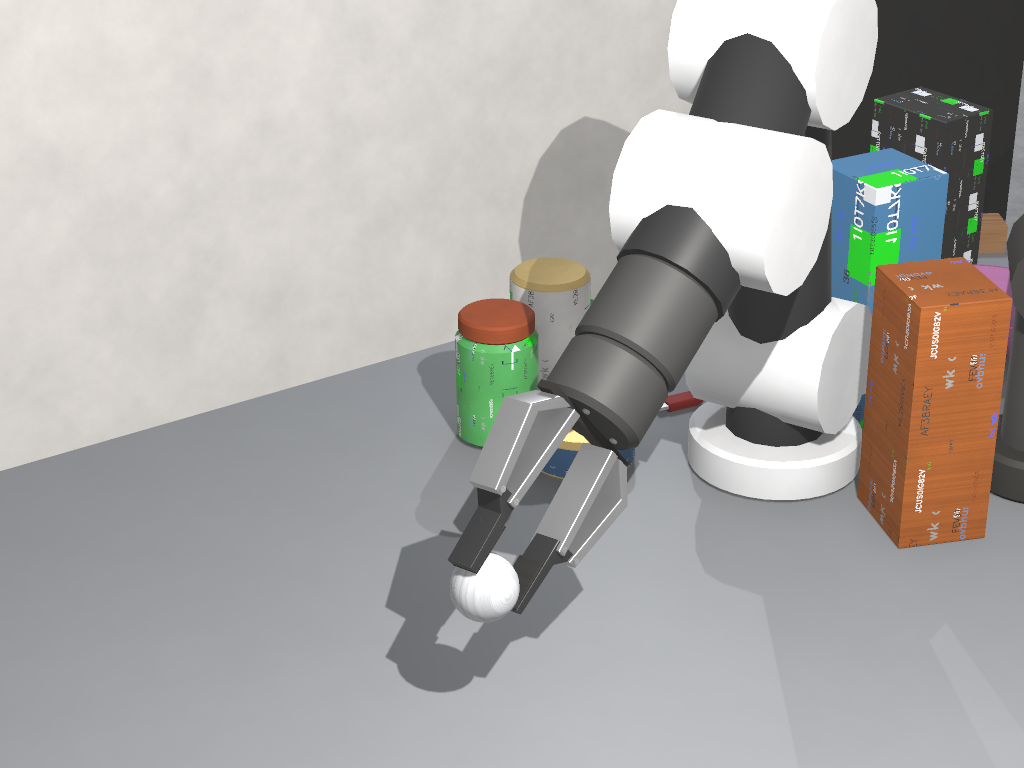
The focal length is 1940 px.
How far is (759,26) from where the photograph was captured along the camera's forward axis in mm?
1301

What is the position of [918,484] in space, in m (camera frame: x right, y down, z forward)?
(0.293, 0.072, 1.394)

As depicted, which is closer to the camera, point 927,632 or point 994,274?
point 927,632

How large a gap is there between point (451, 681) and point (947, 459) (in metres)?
0.399

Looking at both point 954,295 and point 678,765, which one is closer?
point 678,765

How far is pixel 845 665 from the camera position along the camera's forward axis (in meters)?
1.282

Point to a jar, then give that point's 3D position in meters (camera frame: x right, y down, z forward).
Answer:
[492,362], at (-0.015, -0.017, 1.516)

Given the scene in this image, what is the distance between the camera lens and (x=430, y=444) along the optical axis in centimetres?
156.7

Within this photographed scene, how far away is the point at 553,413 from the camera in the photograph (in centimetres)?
119.9

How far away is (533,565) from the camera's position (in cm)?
120.4

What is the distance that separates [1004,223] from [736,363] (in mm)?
580

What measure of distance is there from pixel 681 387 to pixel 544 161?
1.800 feet

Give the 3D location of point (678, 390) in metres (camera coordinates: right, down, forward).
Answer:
(0.142, 0.006, 1.653)

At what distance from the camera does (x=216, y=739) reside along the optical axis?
3.981ft

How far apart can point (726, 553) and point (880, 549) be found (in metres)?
0.113

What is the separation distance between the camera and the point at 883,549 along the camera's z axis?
1.416m

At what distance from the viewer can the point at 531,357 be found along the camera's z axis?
5.019 ft

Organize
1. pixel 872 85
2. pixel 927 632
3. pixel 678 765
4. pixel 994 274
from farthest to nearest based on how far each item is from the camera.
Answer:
pixel 872 85
pixel 994 274
pixel 927 632
pixel 678 765

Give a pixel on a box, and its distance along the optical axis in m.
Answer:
(932, 400), 1.366 m
